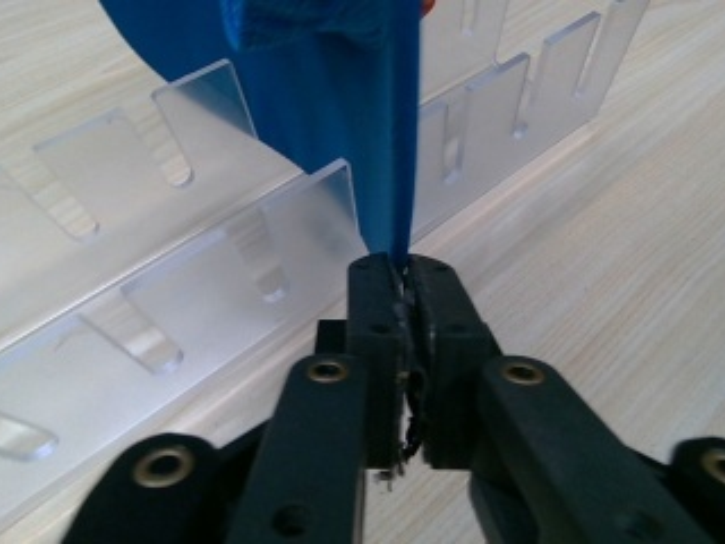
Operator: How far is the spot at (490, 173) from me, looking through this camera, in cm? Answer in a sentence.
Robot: In camera coordinates, the spot at (490, 173) has a depth of 20.9 cm.
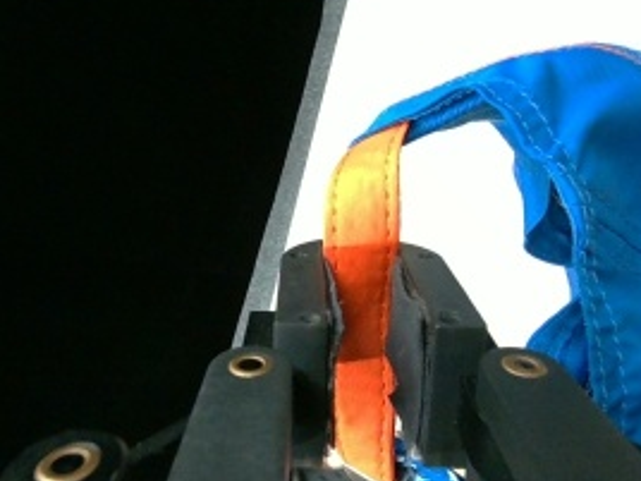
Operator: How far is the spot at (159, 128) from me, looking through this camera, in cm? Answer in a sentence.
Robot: In camera coordinates, the spot at (159, 128) has a depth of 124.0 cm.
